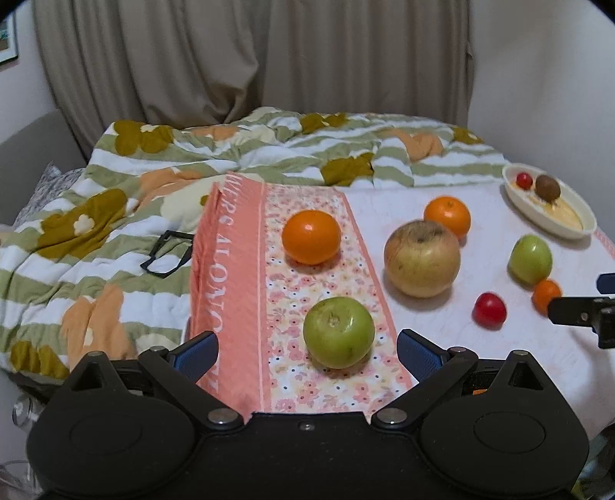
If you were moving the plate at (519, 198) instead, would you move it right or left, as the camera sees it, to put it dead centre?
left

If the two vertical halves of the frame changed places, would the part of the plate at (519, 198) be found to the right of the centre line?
no

